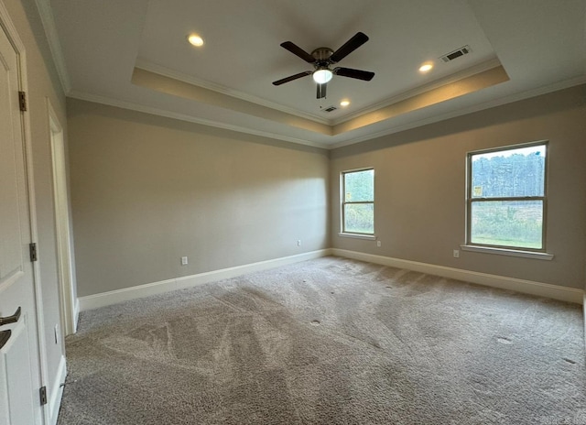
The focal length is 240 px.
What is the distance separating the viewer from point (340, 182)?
5719mm

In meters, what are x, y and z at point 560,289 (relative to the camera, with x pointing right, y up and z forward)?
(3.37, -0.97, 3.04)

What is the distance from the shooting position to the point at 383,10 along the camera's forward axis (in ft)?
7.09

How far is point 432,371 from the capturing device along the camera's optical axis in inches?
71.1

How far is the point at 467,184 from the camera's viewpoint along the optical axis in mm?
3814

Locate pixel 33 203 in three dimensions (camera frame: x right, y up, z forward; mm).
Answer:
(-1408, 47, 1310)

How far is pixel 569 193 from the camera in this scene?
117 inches

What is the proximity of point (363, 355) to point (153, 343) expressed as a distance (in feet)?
6.23

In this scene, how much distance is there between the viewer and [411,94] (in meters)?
3.77

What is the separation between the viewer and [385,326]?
248 cm

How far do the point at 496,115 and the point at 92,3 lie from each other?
4.72 m

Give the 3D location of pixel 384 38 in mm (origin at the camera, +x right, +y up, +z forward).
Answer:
(947, 1814, 2512)

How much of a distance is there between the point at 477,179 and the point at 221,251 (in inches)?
169

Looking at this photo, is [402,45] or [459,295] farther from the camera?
[459,295]

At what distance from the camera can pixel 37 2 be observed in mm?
1602

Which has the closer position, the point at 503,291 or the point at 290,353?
the point at 290,353

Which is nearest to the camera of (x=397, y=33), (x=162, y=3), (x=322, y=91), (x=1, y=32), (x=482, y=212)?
(x=1, y=32)

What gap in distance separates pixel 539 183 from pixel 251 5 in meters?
4.06

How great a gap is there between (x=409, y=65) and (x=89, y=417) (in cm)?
441

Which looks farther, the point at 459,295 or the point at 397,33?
the point at 459,295

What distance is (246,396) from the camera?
161 centimetres

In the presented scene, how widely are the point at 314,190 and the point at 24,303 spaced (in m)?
4.90

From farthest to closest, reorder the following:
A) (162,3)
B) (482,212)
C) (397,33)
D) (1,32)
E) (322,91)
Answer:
(482,212) → (322,91) → (397,33) → (162,3) → (1,32)
